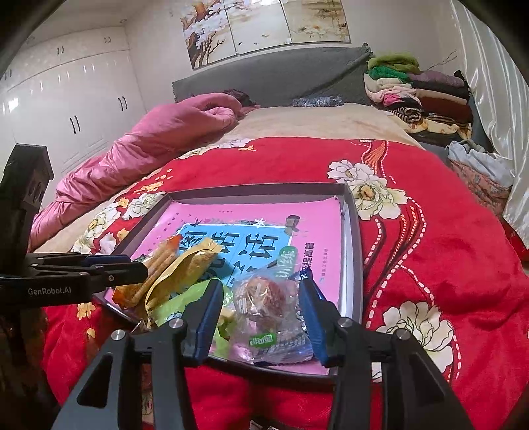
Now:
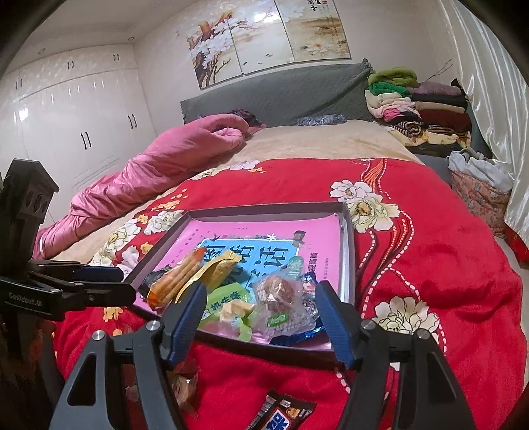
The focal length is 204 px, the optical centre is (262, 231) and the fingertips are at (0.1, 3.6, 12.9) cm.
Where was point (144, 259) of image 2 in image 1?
[119, 248]
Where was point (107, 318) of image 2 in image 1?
[80, 316]
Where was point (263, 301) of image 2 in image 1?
[243, 314]
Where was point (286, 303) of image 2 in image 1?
[274, 317]
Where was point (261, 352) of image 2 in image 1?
[245, 372]
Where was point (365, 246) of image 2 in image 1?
[371, 237]
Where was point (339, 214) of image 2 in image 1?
[339, 197]
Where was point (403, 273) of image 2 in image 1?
[416, 272]
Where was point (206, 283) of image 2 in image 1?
[181, 279]
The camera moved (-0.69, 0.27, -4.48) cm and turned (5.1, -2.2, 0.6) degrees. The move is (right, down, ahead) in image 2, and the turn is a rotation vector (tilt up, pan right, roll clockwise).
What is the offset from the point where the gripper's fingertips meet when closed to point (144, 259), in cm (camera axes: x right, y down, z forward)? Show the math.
Match in image 1: (119, 248)
Lens distortion: too large to triangulate
Depth by eye ≈ 29.3 cm
Right of the camera ≈ -19.4 cm
Down from the camera ≈ 4.6 cm
From the fingertips = (right, down, depth) - fingertips = (-19.4, 4.6, 29.3) - (0.1, 3.6, 12.9) = (-19.5, 1.0, 16.4) cm
Would closing now pinch that exact spot? no
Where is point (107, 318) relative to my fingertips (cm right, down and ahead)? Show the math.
Match in image 1: (80, 316)
Lens distortion: too large to triangulate
Depth by eye ≈ 21.5 cm
Right of the camera ≈ -23.0 cm
Down from the camera ≈ 12.9 cm
From the fingertips = (right, down, depth) - fingertips = (-23.0, 12.9, 21.5) - (0.1, 3.6, 12.9) = (-23.1, 9.3, 8.6) cm
Would closing now pinch that exact spot? no
